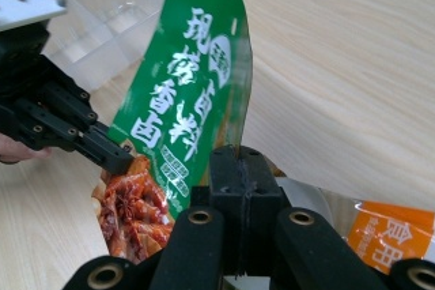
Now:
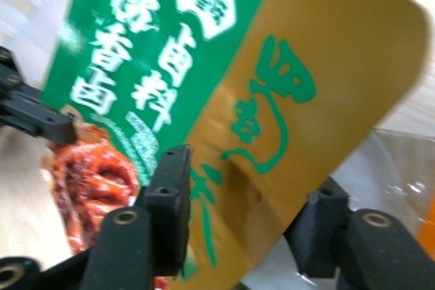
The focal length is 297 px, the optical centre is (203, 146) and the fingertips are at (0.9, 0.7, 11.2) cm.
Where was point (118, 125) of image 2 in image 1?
[156, 157]
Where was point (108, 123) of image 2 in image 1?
[152, 154]
